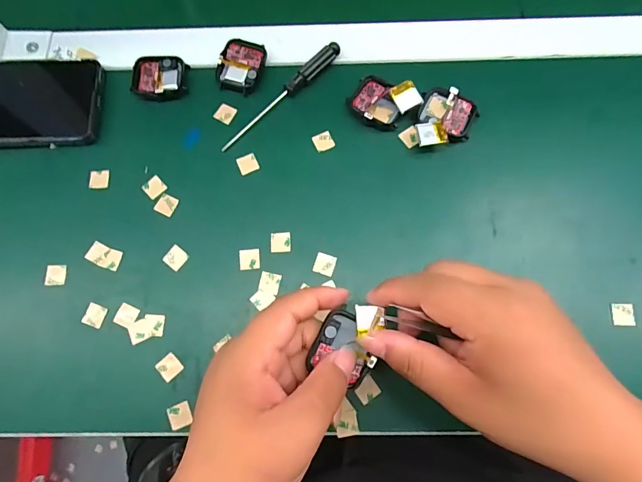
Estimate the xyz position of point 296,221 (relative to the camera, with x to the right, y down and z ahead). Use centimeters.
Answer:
(-1.9, -1.5, 31.1)

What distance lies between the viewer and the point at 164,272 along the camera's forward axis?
0.30 m

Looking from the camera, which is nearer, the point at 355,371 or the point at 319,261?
the point at 355,371

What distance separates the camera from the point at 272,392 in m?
0.21

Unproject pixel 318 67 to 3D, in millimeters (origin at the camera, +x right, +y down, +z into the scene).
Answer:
(-2, -147, 335)

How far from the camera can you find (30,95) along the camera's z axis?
0.41 metres

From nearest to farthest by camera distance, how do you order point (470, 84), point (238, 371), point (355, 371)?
point (238, 371) → point (355, 371) → point (470, 84)

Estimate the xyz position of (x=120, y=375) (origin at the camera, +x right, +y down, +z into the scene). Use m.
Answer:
(-0.144, 0.097, 0.285)

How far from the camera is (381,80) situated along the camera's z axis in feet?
1.09

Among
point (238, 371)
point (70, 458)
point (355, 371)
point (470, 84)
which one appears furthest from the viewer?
point (70, 458)

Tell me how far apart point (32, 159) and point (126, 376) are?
19.9cm

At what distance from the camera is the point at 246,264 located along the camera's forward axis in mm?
304

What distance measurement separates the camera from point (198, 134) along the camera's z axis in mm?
331

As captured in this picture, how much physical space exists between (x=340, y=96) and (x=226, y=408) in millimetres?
256

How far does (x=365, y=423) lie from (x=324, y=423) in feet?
0.25

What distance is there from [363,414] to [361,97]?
0.806 ft

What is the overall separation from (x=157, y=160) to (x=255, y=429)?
0.759 ft

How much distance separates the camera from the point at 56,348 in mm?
290

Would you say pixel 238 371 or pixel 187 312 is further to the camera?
pixel 187 312

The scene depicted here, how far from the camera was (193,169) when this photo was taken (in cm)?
32.6

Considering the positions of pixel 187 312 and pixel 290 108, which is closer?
pixel 187 312

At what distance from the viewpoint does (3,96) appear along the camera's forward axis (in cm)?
39.7

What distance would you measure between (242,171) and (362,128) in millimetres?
106
